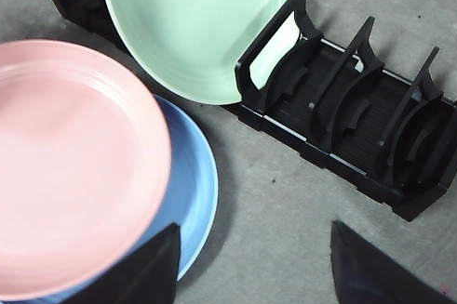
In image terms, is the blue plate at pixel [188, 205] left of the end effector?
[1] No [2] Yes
[2]
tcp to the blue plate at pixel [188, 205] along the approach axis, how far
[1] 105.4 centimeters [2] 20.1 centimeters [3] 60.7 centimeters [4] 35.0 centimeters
[2]
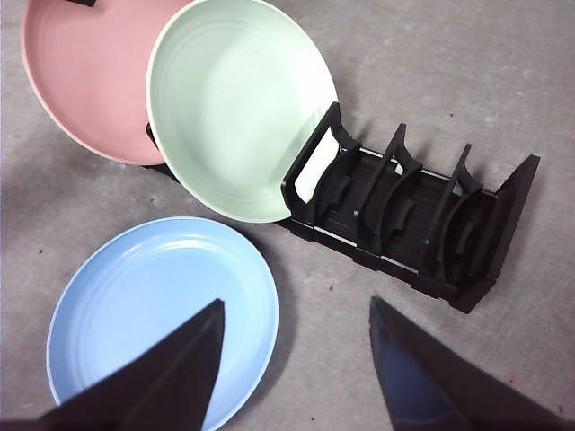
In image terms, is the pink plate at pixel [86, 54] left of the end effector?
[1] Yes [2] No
[1]
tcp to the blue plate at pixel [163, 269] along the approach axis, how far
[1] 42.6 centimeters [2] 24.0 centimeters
[2]
